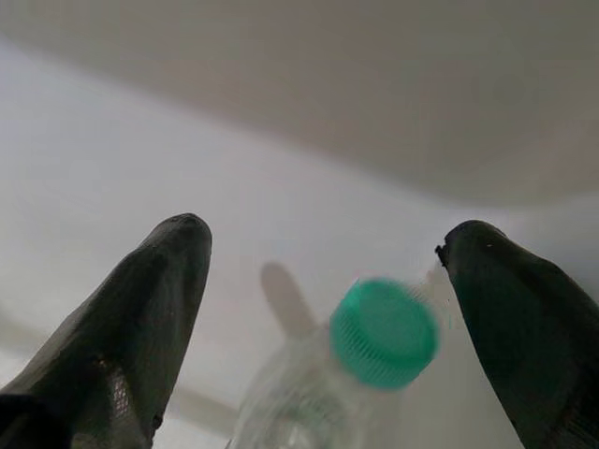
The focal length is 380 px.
Prompt: Which is nearer to the camera, would you say: the spot at pixel (188, 232) or the spot at pixel (581, 401)?
Response: the spot at pixel (581, 401)

Prompt: ok so the spot at pixel (467, 301) and the spot at pixel (521, 313), which one is further away from the camera in this shot
Response: the spot at pixel (467, 301)

Prompt: Compute the depth of the spot at pixel (547, 308) in camera coordinates. No need to be exact.
Response: 66 mm

Prompt: From the spot at pixel (521, 313), how far is the spot at pixel (554, 268)? No need to be exact.
Response: 11 mm

